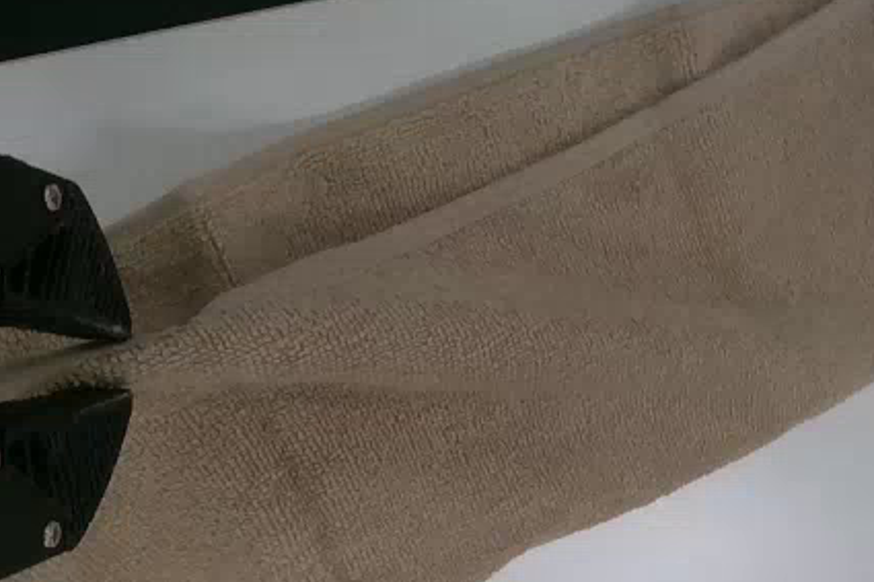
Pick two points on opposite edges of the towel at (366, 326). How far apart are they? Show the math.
Physical size ~ 16.2 cm
Edges: (272, 148), (495, 570)
Size in the image = sqrt((495 - 272)**2 + (570 - 148)**2) = 477 px
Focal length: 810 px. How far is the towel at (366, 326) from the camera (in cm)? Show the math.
Distance from the camera = focal length * physical size / size in the image = 810 * 16.2 / 477 = 27.5 cm
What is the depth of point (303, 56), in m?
0.245
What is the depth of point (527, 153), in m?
0.278
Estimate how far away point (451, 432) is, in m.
0.271
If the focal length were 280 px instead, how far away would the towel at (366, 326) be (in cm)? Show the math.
Distance from the camera = focal length * physical size / size in the image = 280 * 16.2 / 477 = 9.5 cm
